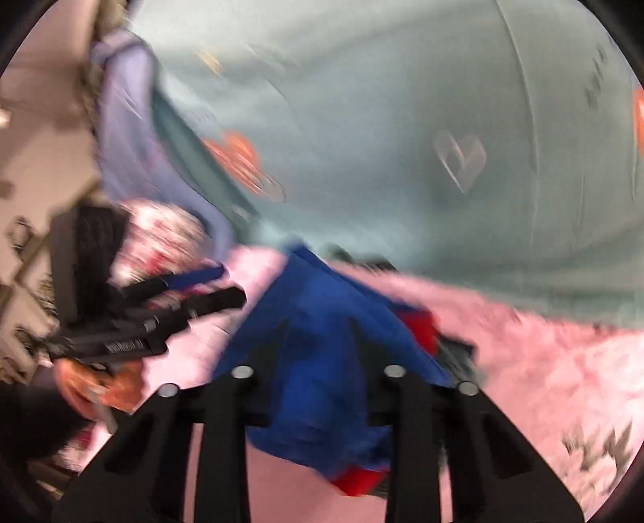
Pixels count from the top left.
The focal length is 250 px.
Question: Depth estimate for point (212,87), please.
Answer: 0.262 m.

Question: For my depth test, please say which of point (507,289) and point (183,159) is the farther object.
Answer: Point (183,159).

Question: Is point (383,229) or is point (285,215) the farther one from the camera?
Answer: Point (285,215).

